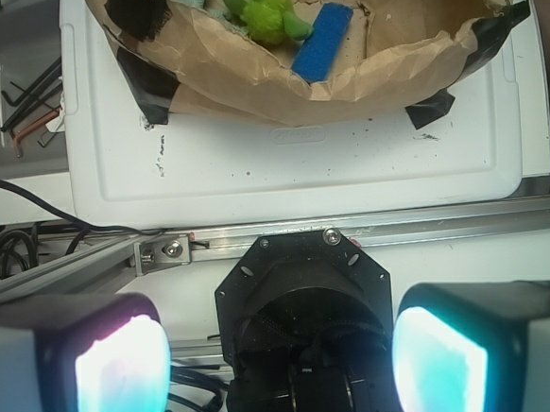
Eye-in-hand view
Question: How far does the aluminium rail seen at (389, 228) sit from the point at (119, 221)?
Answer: About 0.247 m

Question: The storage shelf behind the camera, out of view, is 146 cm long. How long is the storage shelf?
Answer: The storage shelf is 146 cm long.

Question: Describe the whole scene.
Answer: A crumpled brown paper bag or liner, stuck down with black tape, sits on a white plastic surface and holds a fuzzy green item and a blue block. Below it are metal rails and a black mechanical part, with two brightly glowing gripper fingers at the lower left and right. Some hex keys and black cables are visible along the left side.

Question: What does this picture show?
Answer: It shows a gripper's view of a workspace with a brown paper container on a white plastic surface, next to metal rails and a black mechanical part.

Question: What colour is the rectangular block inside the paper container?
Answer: Blue

